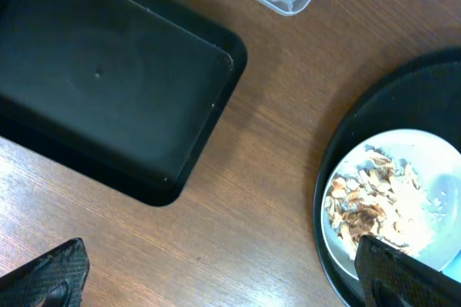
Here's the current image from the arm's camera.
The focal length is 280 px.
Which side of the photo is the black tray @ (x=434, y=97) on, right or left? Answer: right
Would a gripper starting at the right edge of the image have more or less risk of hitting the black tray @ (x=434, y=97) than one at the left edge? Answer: more
